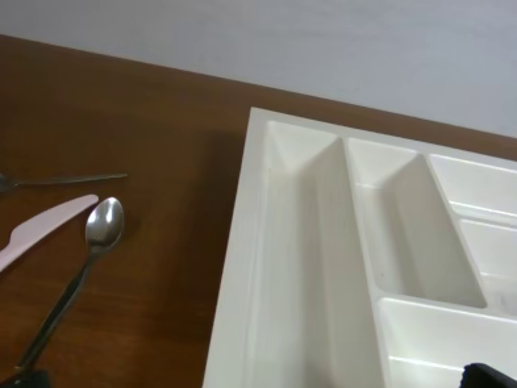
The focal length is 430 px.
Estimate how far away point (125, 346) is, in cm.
25.6
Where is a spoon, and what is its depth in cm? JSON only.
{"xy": [104, 225], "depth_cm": 30.7}
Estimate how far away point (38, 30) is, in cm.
55.5
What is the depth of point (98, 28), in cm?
55.4
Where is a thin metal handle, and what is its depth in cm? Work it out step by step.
Position in the image: (71, 290)
Endpoints: (21, 370), (93, 256)
Apparent size = √((93 − 21)² + (370 − 256)²) = 135 px
Physical size ≈ 8.9 cm
Distance = focal length × physical size ÷ apparent size = 430 × 8.9 ÷ 135 = 28.3 cm
